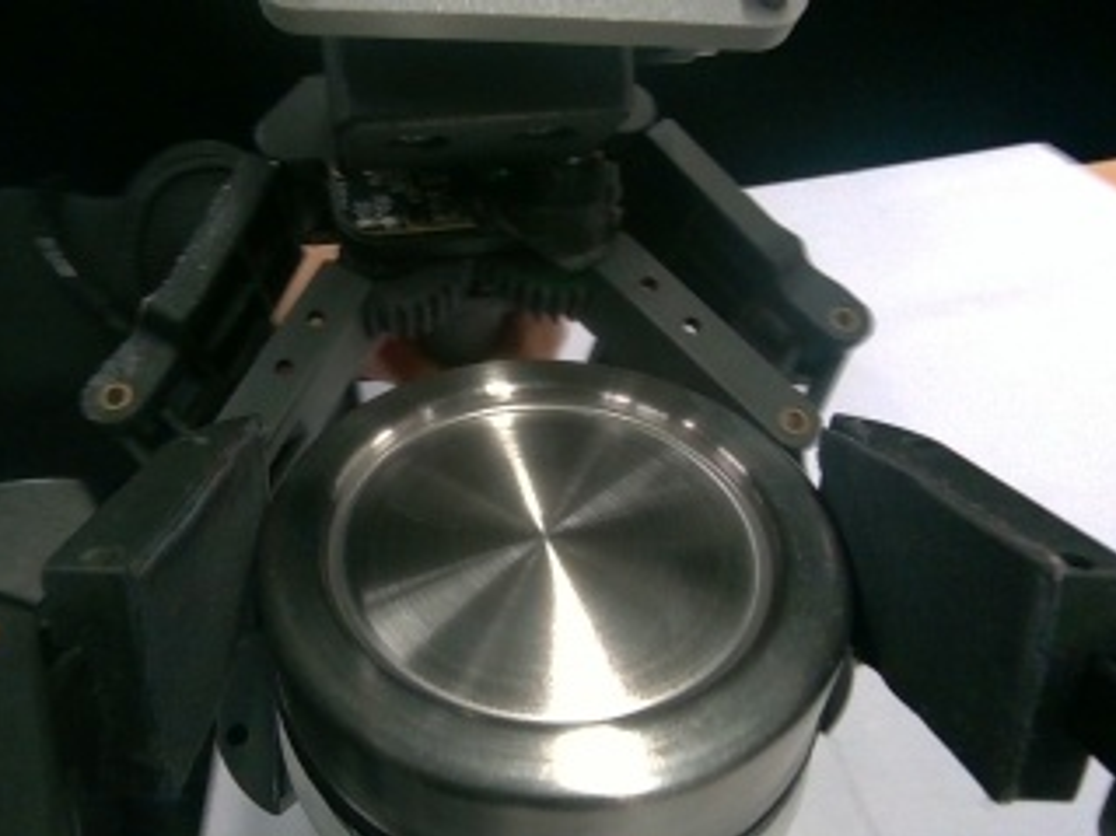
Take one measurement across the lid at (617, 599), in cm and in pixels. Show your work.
Physical span ≈ 6.0 cm
Endpoints: (260, 599), (848, 599)
Apparent span = 848 - 260 = 588 px
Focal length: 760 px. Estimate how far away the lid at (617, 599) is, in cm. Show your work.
Depth = focal length · physical span / apparent span = 760 · 6.0 / 588 = 7.8 cm
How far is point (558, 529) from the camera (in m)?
0.082
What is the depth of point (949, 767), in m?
0.228
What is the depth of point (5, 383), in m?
0.298
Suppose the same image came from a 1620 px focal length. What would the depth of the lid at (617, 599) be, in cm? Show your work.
Depth = focal length · physical span / apparent span = 1620 · 6.0 / 588 = 16.5 cm
